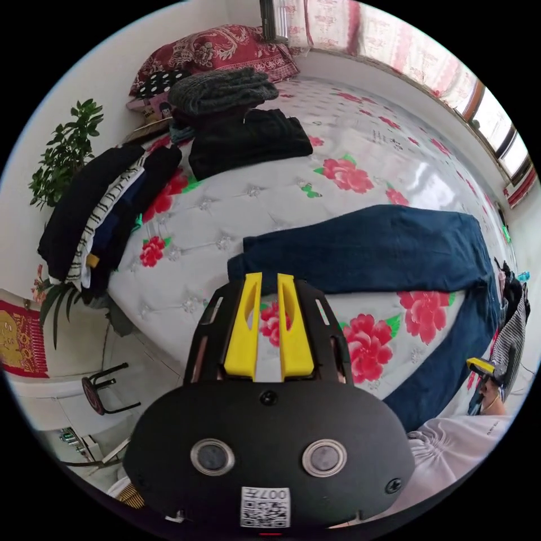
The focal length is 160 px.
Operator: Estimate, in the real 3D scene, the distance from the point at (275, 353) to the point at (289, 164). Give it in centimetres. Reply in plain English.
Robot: The real-world distance between the point at (275, 353) and the point at (289, 164) is approximately 47.3 centimetres.
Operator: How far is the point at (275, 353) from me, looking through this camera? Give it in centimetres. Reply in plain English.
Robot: The camera sees the point at (275, 353) at a depth of 26.9 centimetres.
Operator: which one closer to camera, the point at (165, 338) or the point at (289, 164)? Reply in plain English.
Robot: From the camera's viewpoint, the closer of the point at (165, 338) and the point at (289, 164) is the point at (165, 338).
